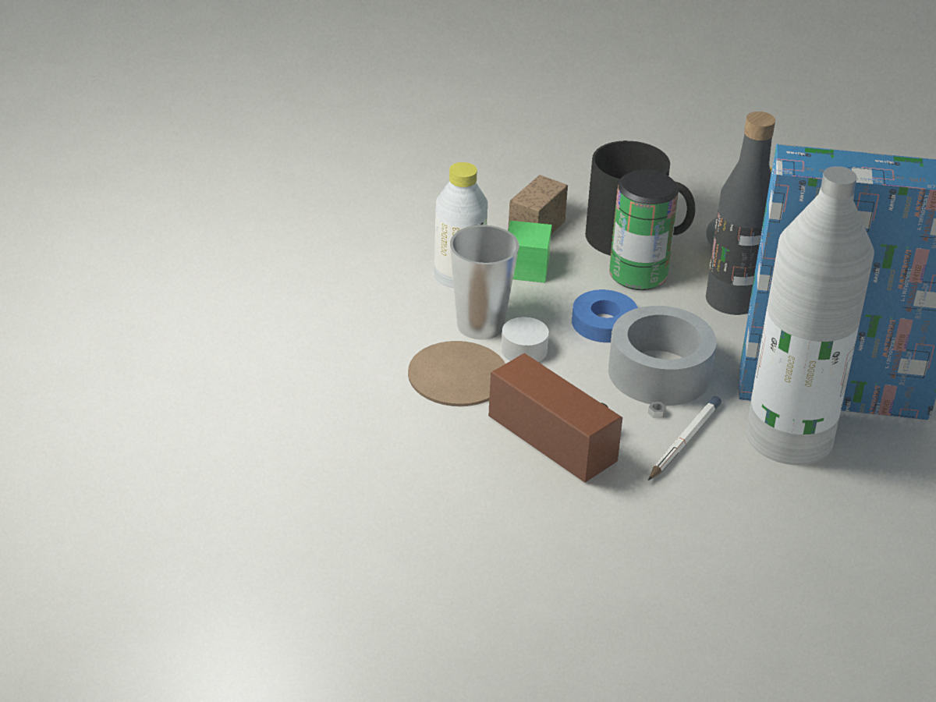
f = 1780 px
How distant is the nut at (657, 409) from the bottle at (741, 220)?
Around 0.2 m.

Give the depth of the nut at (657, 409) relative to the camera.
Around 1.8 m.

What distance is there between point (375, 77) and point (271, 509)?
Around 0.8 m.

depth of the bottle at (741, 220)
Around 1.9 m.

How far from the camera would you say point (10, 180) is?
Around 2.1 m.

What's the z-distance of point (902, 305) from the camera?
Around 1.7 m.

Determine whether point (890, 383) is positioned at a distance of less than 4.3 m from the camera. (yes/no)
Yes.

